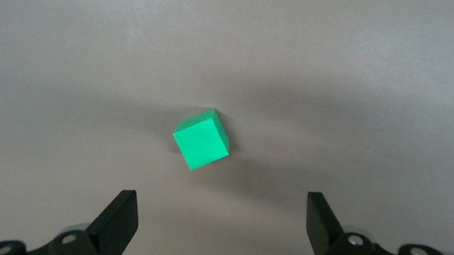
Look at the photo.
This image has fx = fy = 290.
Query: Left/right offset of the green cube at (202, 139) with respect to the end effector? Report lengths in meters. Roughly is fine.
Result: 0.02 meters to the left
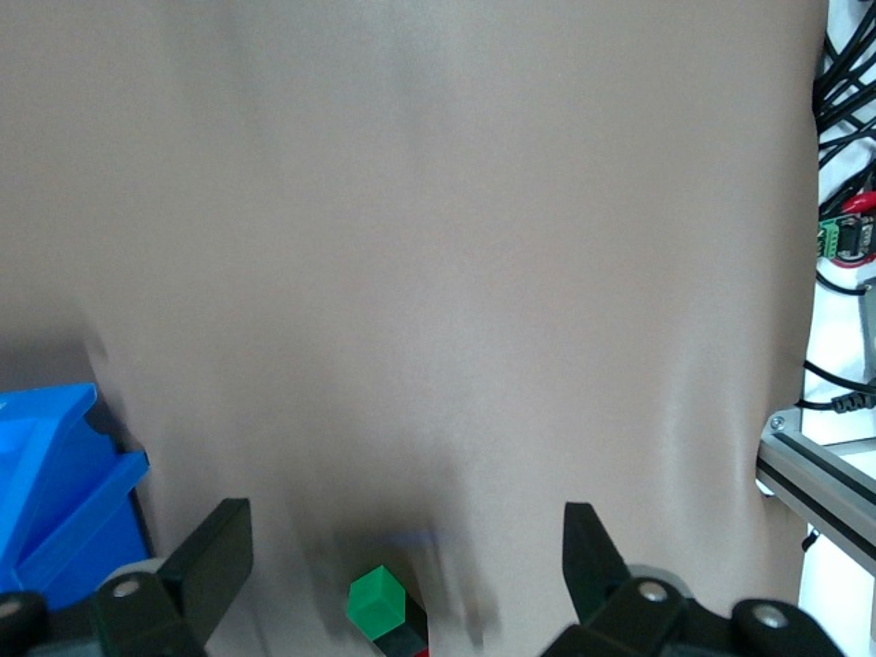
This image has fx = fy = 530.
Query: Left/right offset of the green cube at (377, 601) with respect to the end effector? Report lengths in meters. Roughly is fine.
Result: 0.04 meters to the left
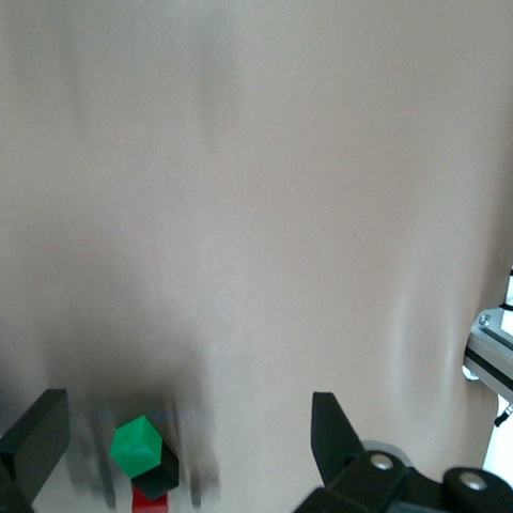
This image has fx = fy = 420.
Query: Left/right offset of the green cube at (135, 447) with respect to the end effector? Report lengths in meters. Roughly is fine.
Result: 0.07 meters to the left
